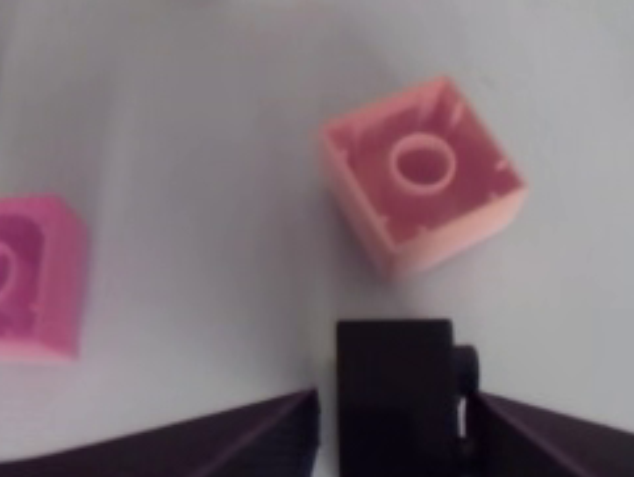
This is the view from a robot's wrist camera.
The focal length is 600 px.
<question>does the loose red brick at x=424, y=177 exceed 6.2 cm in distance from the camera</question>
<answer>yep</answer>
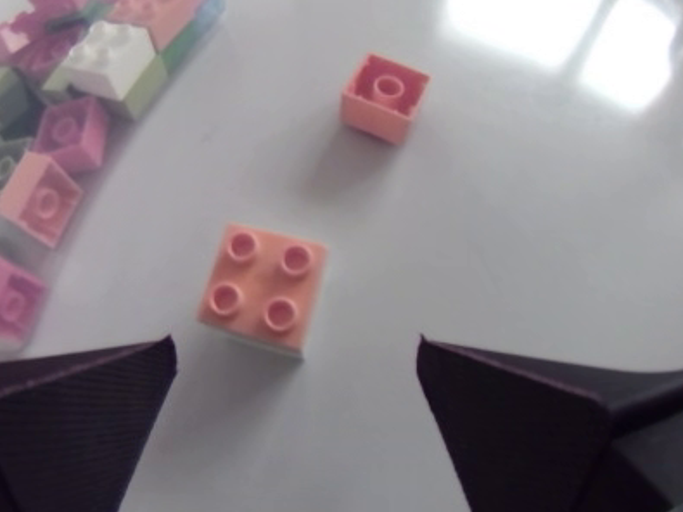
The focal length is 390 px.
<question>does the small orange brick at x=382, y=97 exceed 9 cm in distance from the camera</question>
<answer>yep</answer>
